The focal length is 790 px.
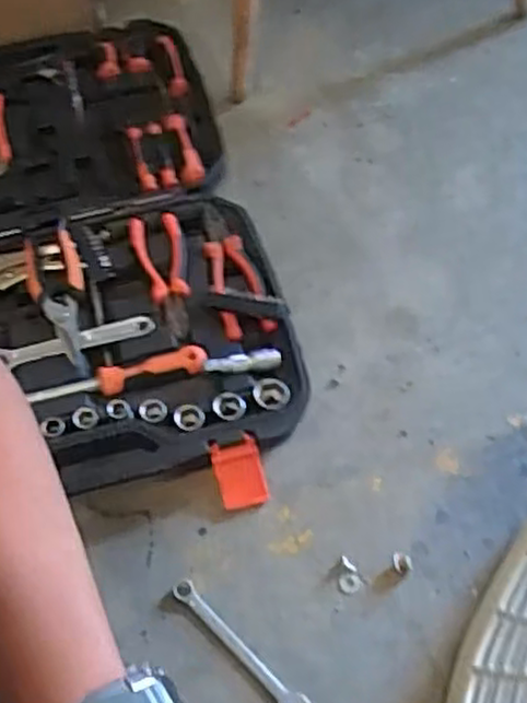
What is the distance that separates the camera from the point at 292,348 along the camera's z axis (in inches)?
30.58

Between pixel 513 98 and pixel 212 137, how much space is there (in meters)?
0.374

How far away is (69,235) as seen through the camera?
2.791 ft

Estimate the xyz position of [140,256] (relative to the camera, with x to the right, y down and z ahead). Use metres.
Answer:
(-0.132, -0.102, 0.851)

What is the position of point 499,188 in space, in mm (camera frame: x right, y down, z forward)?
(270, -187, 932)

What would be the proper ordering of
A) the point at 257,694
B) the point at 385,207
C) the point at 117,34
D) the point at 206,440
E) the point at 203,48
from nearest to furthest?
the point at 257,694 → the point at 206,440 → the point at 385,207 → the point at 117,34 → the point at 203,48

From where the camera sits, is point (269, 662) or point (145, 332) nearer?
point (269, 662)

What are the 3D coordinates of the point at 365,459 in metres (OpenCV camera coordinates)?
(0.098, 0.105, 0.766)

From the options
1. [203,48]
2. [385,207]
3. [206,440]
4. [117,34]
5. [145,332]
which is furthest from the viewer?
[203,48]

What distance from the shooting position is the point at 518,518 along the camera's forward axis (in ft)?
2.392

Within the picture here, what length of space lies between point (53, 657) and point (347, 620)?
16.72 inches

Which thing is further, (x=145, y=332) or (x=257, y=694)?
(x=145, y=332)

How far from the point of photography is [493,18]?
1.081 meters

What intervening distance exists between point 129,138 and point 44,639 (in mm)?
745

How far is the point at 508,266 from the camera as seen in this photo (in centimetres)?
88.5

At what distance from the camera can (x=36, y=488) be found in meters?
0.346

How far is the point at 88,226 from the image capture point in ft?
2.854

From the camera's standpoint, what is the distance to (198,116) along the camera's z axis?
950 mm

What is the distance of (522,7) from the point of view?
1.063m

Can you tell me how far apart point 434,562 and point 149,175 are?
0.528 meters

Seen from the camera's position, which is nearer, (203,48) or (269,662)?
(269,662)

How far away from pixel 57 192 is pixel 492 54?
0.574m
